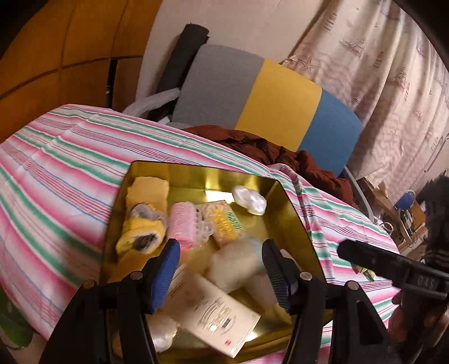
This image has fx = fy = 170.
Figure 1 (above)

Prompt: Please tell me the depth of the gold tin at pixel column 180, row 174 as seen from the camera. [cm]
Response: 28.5

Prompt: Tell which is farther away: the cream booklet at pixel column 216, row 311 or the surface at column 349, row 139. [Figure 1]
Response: surface at column 349, row 139

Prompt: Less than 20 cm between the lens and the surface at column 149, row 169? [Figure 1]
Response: nope

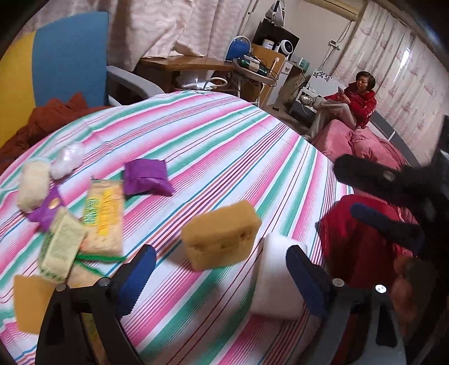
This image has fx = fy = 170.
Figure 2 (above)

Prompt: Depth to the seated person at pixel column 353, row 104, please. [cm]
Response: 111.6

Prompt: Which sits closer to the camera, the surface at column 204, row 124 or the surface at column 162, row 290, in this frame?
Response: surface at column 162, row 290

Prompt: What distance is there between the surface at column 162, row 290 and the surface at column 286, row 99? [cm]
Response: 275.1

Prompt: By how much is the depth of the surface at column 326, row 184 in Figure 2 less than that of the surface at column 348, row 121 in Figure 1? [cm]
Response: 44.5

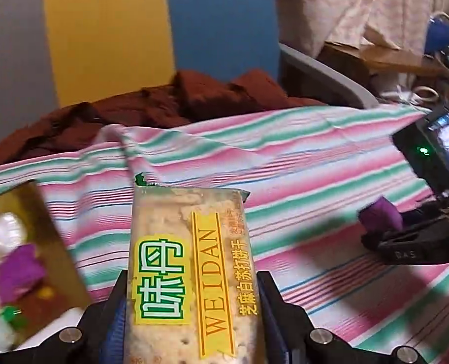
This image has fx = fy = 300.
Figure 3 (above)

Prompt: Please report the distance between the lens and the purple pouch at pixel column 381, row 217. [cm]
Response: 28.4

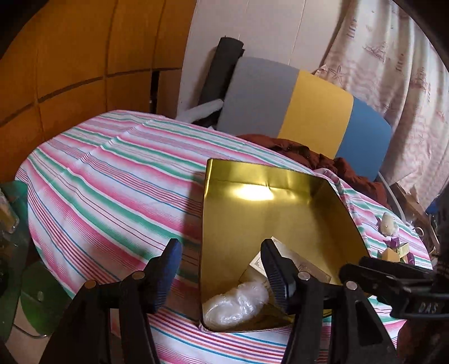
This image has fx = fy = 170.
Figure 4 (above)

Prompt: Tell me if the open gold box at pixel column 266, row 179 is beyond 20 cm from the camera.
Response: yep

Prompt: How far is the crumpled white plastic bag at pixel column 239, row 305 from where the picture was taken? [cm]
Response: 14.7

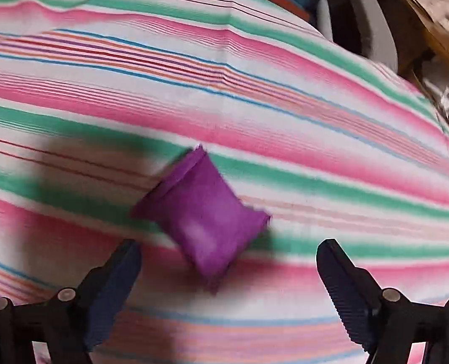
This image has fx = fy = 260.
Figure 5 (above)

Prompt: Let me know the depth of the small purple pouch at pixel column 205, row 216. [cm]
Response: 12.2

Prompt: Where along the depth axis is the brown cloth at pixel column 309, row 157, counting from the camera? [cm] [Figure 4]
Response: 67.1

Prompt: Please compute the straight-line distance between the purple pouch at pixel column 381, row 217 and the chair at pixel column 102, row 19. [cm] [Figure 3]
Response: 87.8

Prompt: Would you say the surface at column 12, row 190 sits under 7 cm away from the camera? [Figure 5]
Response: nope

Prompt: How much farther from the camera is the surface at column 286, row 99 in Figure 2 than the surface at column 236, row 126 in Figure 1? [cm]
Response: 125.8

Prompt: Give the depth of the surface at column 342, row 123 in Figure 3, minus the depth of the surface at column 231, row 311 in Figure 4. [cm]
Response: 35.3

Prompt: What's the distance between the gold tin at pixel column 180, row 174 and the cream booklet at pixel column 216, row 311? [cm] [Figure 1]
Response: 21.9

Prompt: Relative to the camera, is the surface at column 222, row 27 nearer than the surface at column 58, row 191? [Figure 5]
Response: nope

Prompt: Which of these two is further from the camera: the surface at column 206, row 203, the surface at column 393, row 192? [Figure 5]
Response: surface at column 393, row 192

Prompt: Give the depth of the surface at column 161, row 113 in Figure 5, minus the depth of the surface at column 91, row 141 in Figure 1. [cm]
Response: -15.6

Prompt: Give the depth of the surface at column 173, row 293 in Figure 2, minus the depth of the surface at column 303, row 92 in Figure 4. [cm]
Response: -62.5

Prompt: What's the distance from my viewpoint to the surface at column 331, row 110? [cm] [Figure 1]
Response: 77.2

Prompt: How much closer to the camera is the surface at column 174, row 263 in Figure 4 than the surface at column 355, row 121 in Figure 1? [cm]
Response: 68.2

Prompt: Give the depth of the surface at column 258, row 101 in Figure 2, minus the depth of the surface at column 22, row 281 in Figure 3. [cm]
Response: 143.1

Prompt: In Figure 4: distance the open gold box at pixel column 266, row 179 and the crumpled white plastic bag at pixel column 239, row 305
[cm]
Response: 25.9

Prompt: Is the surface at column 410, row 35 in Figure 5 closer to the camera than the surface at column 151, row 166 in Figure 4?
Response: nope

